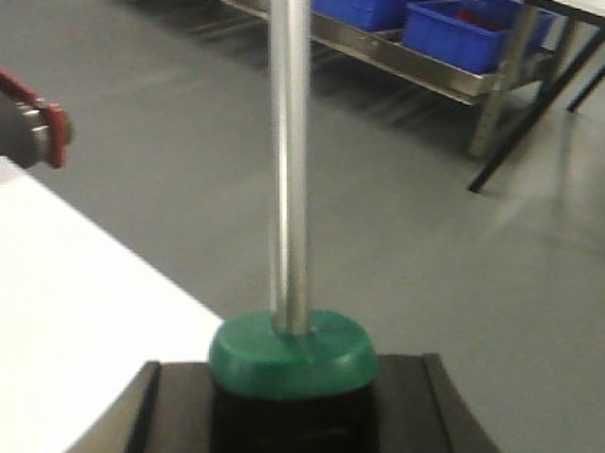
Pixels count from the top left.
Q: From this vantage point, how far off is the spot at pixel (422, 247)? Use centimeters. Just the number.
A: 219.2
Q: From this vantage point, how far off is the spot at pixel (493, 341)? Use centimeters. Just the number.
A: 188.9
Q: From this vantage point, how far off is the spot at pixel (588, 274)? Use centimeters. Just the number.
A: 220.5
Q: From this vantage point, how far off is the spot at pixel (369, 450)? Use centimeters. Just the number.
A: 8.9
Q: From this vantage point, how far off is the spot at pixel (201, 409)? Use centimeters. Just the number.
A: 9.2
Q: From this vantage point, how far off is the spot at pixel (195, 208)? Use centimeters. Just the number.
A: 218.2
